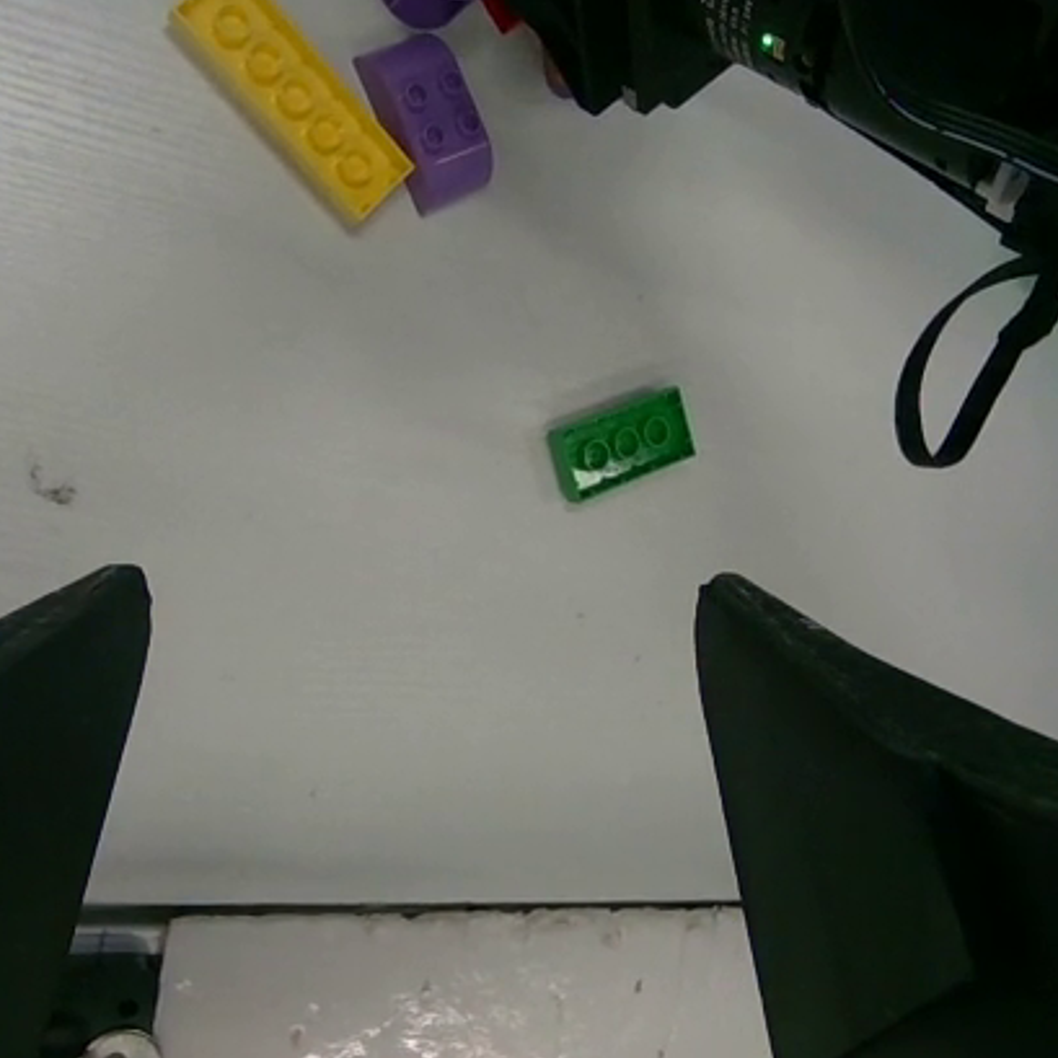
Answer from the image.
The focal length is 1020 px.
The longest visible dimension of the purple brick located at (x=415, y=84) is 5.8 centimetres.
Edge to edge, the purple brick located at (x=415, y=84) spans 3.3 centimetres.
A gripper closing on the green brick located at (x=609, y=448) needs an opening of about 3.1 centimetres.
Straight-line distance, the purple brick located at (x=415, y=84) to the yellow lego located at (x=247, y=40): 6.1 centimetres.
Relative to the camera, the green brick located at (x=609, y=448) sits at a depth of 41.4 centimetres.
